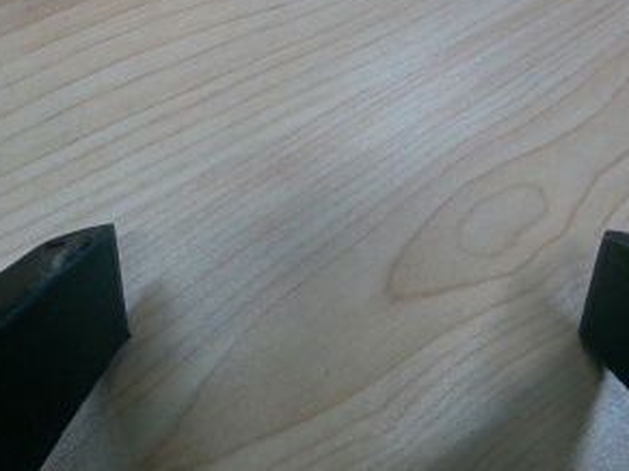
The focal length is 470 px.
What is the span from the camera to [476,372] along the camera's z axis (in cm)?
9.4

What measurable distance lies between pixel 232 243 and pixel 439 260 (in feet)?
0.151

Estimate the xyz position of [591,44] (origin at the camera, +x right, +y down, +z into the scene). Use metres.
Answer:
(0.078, -0.054, 0.132)

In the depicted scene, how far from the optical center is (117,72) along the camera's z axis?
0.410ft

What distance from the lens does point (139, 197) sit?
10.9 cm

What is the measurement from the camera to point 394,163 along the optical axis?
0.374 ft

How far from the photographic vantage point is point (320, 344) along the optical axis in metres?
0.096

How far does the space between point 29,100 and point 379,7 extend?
100mm

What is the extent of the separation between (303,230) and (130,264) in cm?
3.9

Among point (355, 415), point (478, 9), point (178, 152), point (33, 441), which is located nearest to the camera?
point (33, 441)

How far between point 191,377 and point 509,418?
62 mm

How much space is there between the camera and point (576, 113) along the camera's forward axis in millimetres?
121

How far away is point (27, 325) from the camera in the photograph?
0.198ft

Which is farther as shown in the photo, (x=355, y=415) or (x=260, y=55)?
(x=260, y=55)

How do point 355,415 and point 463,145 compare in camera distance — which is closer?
point 355,415

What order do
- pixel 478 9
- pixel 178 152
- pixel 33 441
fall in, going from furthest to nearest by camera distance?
1. pixel 478 9
2. pixel 178 152
3. pixel 33 441

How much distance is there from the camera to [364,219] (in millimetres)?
108

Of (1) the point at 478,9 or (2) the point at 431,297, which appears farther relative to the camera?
(1) the point at 478,9

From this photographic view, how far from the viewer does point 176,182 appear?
0.111m

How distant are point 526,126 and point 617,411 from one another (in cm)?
6.8

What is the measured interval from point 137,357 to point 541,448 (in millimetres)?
80

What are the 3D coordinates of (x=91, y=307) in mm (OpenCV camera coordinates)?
(-36, 12, 74)

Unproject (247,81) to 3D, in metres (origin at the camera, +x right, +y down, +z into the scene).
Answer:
(-0.018, -0.041, 0.124)
